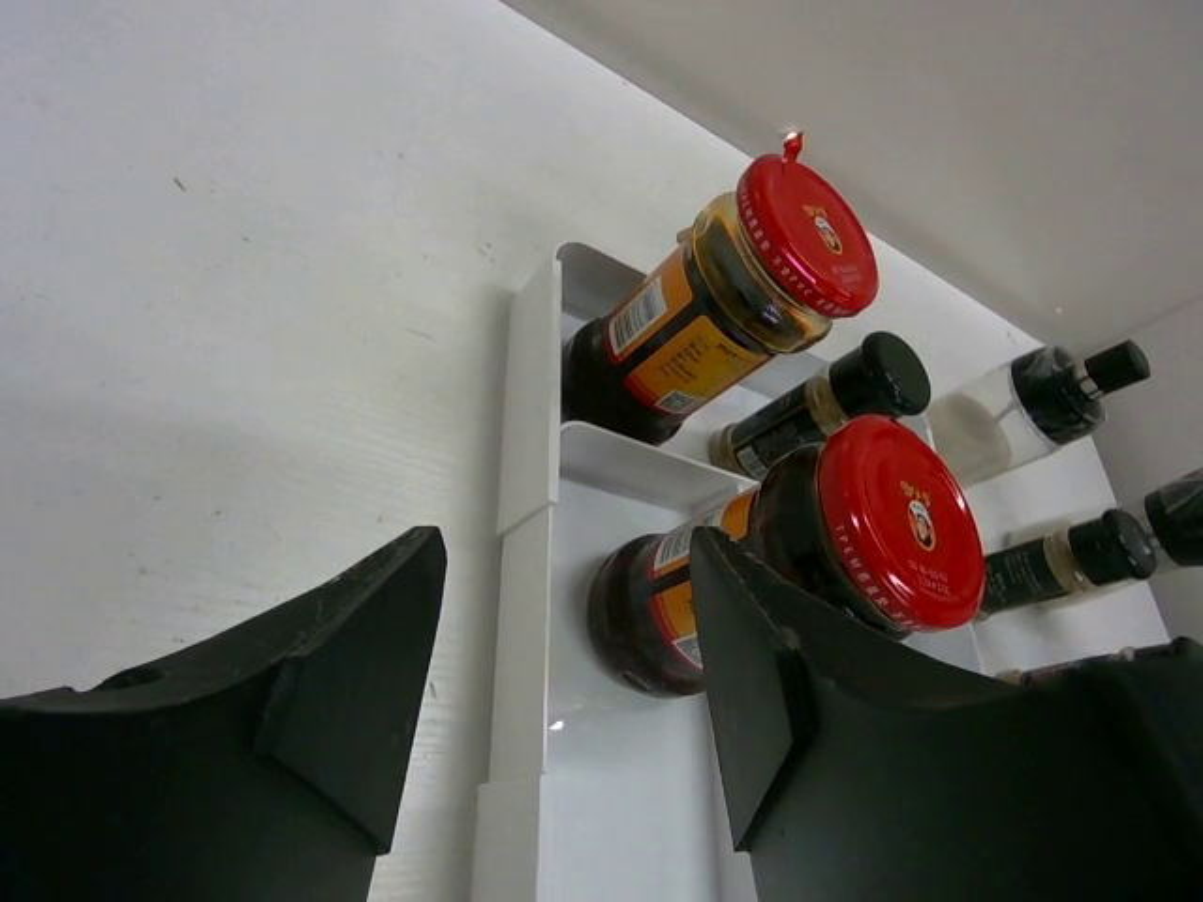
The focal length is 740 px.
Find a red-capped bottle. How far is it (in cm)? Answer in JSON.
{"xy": [861, 517], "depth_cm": 19.8}
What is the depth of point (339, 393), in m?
0.28
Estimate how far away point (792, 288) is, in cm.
24.5
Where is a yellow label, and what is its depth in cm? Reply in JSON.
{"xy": [700, 361], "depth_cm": 28.5}
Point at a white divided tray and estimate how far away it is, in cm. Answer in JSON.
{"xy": [598, 807], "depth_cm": 26.8}
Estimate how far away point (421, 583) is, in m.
0.14
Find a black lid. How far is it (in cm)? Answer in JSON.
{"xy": [1113, 549], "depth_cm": 38.9}
